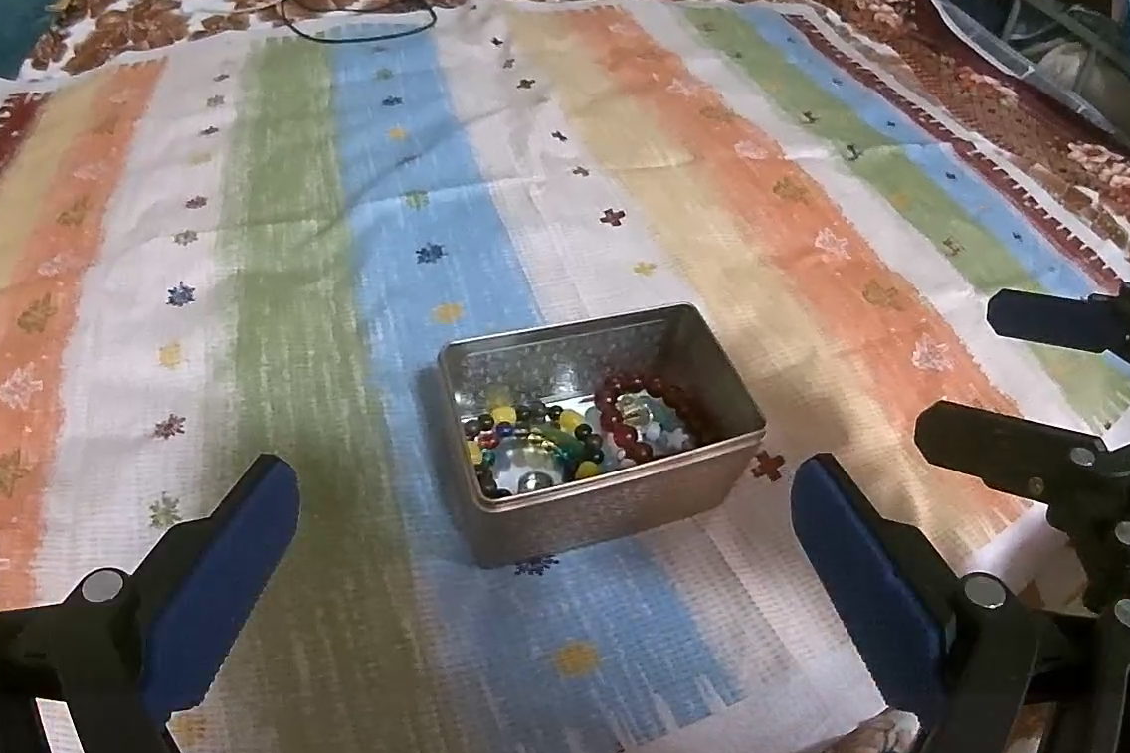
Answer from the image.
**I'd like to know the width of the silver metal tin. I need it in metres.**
0.112 m

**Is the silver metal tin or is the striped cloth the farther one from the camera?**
the striped cloth

